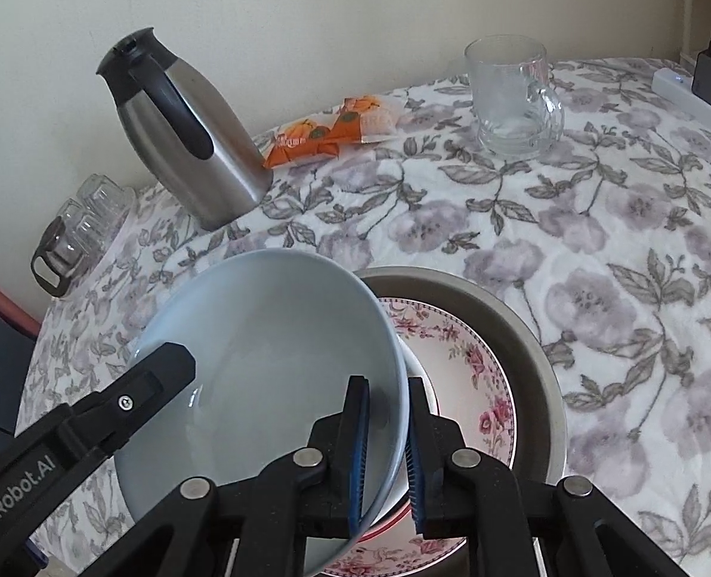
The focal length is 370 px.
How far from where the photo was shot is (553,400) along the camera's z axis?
0.166 meters

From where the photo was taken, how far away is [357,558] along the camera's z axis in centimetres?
16.7

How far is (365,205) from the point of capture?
377 mm

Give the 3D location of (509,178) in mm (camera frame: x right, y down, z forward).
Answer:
(147, -107, 322)

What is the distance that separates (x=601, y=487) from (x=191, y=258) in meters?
0.490

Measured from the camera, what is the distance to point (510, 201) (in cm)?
31.3

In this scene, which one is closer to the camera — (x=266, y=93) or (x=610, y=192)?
(x=610, y=192)

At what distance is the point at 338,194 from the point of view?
0.399 m

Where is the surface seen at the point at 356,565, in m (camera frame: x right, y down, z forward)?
(-0.002, 0.153, 0.160)

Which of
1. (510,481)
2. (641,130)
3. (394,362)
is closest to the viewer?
(510,481)

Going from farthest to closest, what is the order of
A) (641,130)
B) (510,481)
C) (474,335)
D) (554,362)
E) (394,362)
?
(641,130) → (554,362) → (474,335) → (394,362) → (510,481)

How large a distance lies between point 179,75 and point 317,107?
0.278 metres

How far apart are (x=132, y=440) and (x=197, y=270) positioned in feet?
1.028

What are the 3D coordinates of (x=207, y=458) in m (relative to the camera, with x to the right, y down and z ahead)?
(-0.064, 0.071, 0.135)

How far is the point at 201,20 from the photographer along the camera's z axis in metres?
0.411

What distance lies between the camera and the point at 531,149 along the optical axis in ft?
1.069

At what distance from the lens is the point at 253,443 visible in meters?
0.136

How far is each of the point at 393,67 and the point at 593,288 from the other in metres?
0.441

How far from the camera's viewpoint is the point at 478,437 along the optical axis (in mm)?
192

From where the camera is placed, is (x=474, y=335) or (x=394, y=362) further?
(x=474, y=335)

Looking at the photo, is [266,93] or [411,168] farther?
[266,93]

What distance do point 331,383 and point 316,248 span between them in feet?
0.833

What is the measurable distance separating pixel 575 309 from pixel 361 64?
1.529 ft
